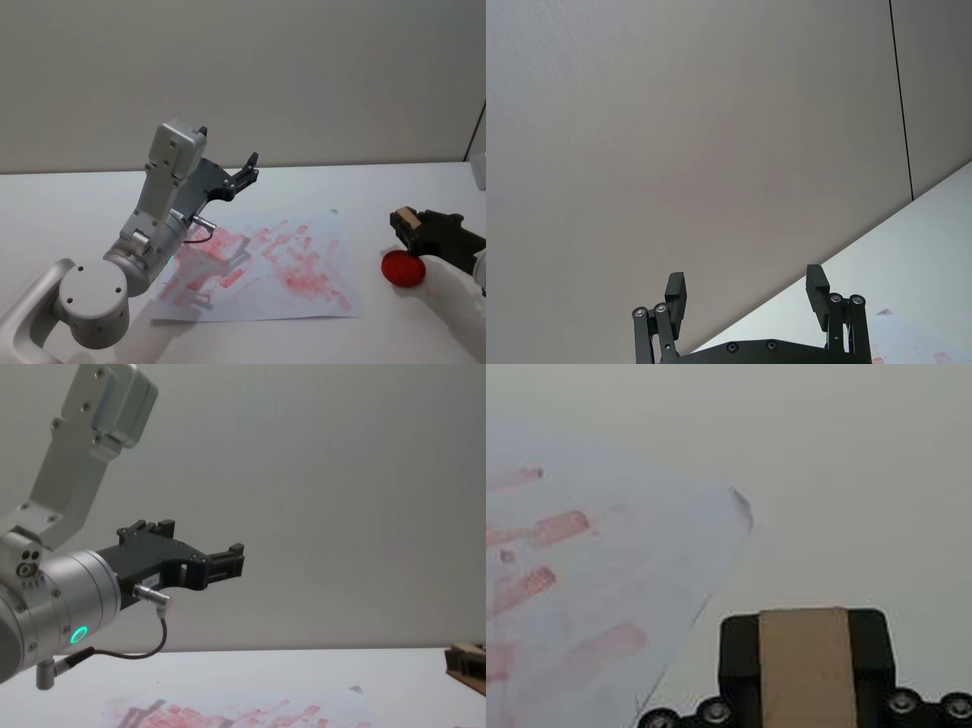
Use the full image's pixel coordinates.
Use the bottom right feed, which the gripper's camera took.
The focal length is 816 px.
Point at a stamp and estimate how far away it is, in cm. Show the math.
Position in the image: (809, 702)
Endpoints: (761, 708), (854, 705)
Apparent size = sqrt((854 - 761)^2 + (708 - 705)^2) = 93 px
Real size ≈ 1.6 cm
Distance from the camera = focal length * real size / apparent size = 816 * 1.6 / 93 = 14.0 cm
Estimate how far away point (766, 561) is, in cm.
29.7
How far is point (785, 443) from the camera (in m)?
0.333
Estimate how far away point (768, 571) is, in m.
0.294
